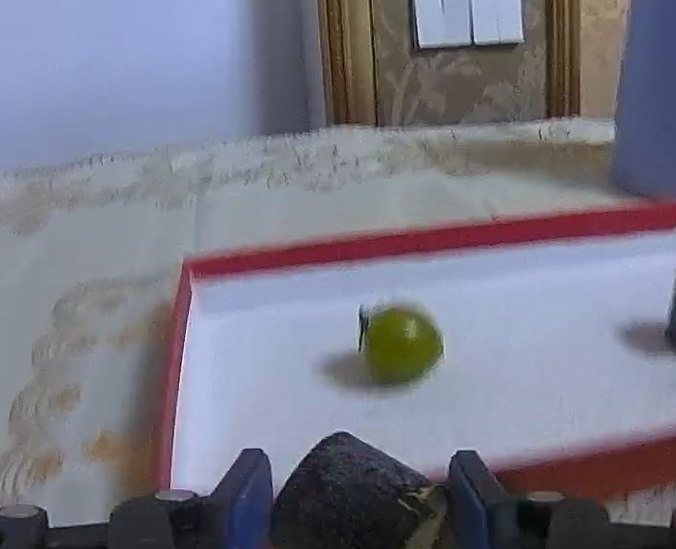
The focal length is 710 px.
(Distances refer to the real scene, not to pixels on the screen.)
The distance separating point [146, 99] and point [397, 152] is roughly 0.470 m.
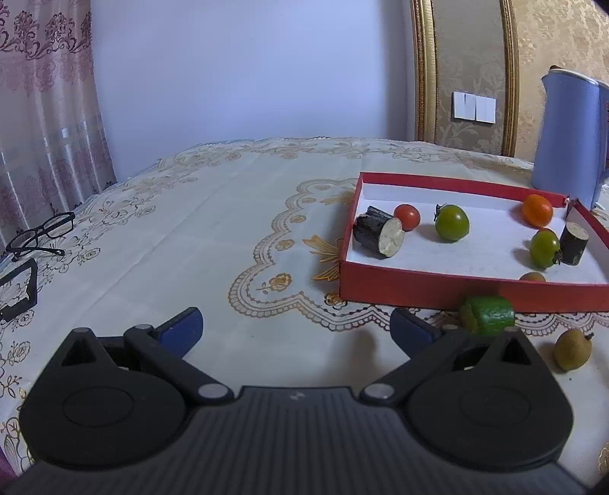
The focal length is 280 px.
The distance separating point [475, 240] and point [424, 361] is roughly 0.226 m.
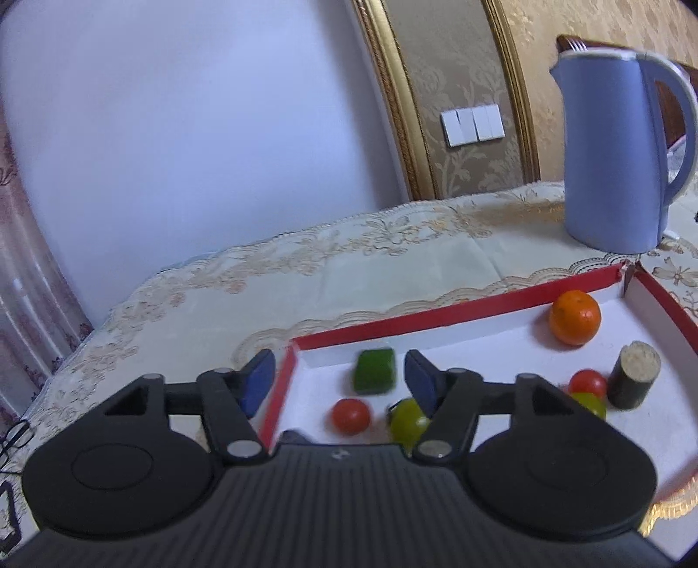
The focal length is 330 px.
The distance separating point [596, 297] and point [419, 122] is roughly 0.640 m.
